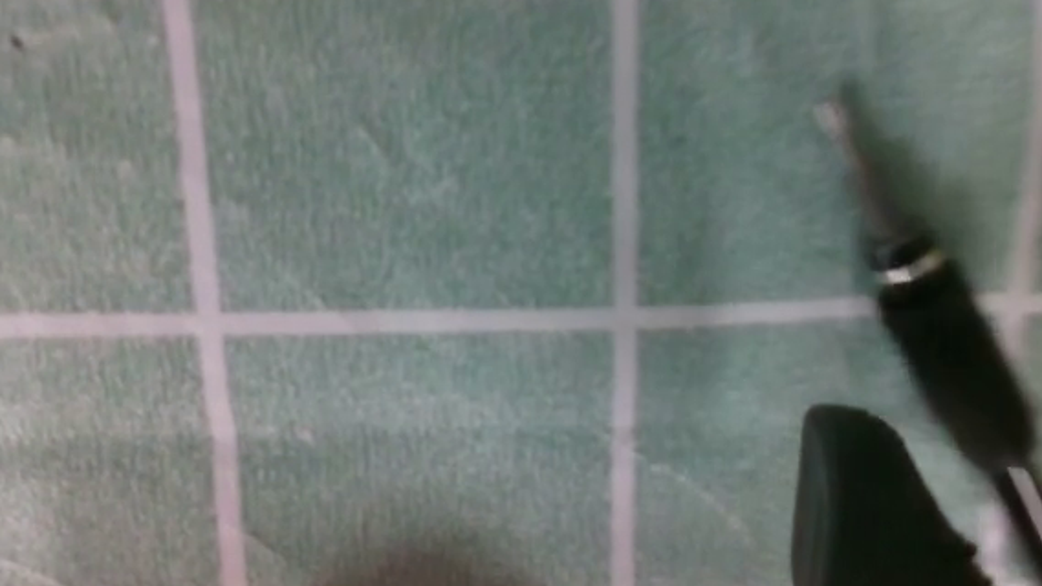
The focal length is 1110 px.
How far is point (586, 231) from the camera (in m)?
0.133
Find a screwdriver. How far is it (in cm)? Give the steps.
Pixel: (929, 312)
Opposite edges: (935, 413), (1013, 373)
Apparent size = sqrt((1013 - 935)^2 + (413 - 373)^2) = 88 px
True size: about 1.0 cm
Distance = focal length * true size / apparent size = 1110 * 1.0 / 88 = 12.6 cm
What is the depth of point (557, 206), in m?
0.132
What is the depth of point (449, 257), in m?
0.134
